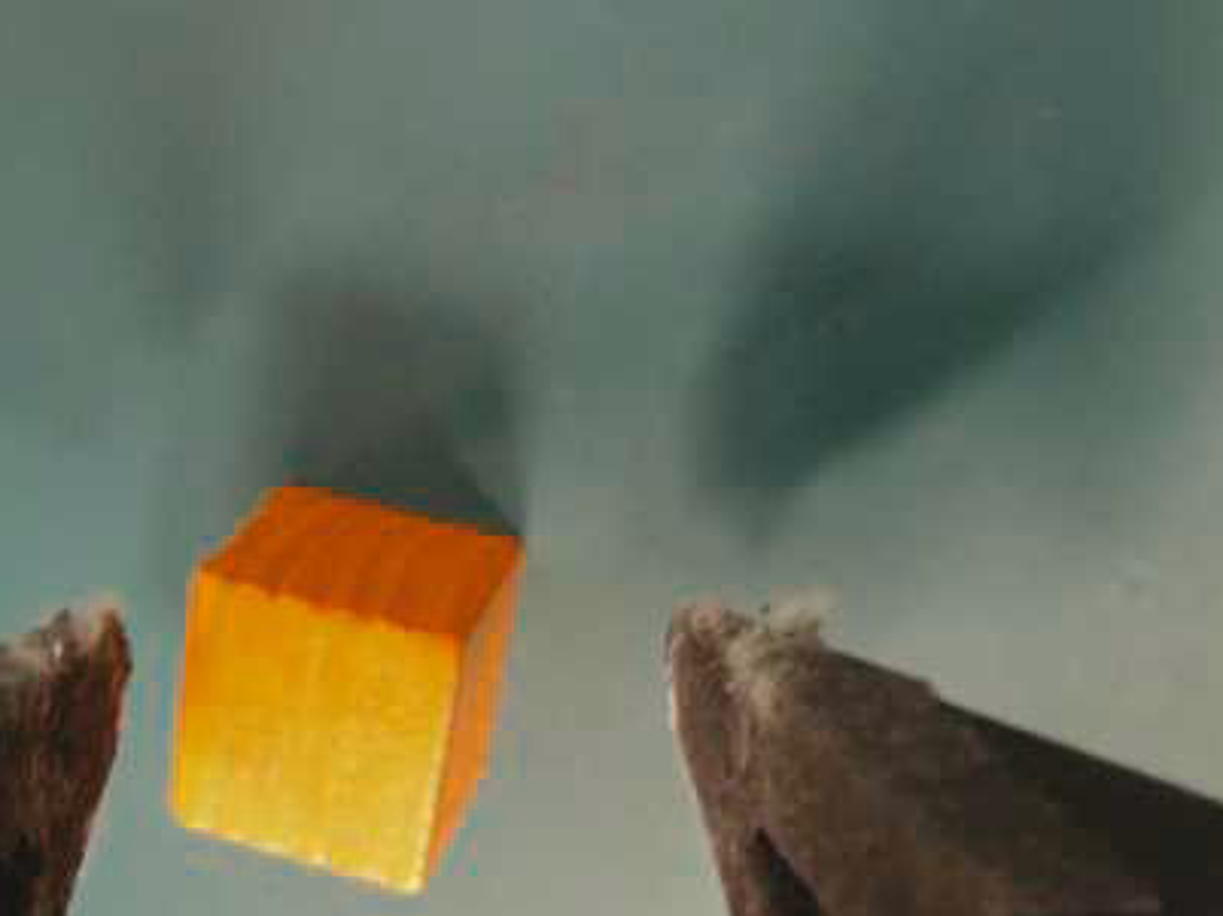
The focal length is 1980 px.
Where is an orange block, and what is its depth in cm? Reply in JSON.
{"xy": [351, 619], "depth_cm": 16.8}
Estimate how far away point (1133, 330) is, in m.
0.158
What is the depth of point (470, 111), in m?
0.166
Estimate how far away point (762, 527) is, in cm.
18.2
